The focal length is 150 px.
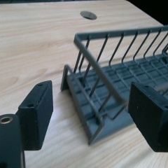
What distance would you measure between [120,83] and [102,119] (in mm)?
88

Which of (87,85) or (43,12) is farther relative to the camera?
(43,12)

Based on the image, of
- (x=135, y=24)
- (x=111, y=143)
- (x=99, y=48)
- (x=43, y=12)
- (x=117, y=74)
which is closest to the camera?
(x=111, y=143)

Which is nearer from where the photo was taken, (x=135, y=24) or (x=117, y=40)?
(x=117, y=40)

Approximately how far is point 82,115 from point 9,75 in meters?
0.131

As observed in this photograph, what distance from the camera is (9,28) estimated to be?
1.003ft

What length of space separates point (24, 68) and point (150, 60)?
23.3 centimetres

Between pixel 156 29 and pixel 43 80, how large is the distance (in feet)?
0.647

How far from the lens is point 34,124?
7.0cm

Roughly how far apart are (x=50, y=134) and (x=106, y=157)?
7.7 cm

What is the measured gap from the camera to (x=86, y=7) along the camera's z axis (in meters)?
0.464

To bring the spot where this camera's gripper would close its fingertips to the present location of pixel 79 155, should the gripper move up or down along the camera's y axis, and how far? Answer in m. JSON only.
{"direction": "down", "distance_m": 0.080}

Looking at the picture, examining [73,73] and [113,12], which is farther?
[113,12]

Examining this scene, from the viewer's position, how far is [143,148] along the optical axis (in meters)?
0.214

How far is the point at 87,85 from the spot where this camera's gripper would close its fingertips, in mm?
99

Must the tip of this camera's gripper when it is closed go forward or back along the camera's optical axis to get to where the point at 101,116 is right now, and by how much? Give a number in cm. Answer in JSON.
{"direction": "forward", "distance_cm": 6.8}

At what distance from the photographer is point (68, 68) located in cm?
21.0

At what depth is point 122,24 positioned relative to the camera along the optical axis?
17.61 inches

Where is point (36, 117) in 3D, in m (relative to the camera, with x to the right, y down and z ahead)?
(-0.022, 0.016, 0.070)

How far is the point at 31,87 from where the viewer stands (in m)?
0.228

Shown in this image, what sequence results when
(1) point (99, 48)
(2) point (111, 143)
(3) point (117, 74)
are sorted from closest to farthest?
1. (2) point (111, 143)
2. (3) point (117, 74)
3. (1) point (99, 48)

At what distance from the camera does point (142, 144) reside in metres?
0.217

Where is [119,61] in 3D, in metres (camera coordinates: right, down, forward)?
(0.075, -0.048, 0.328)

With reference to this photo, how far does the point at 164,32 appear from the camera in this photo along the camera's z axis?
1.608 feet

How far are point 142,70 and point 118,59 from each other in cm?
6.5

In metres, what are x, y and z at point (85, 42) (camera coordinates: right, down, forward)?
(0.004, -0.093, 0.339)

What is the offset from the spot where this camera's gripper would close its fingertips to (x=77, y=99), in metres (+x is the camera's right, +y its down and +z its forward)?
(-0.013, 0.012, 0.086)
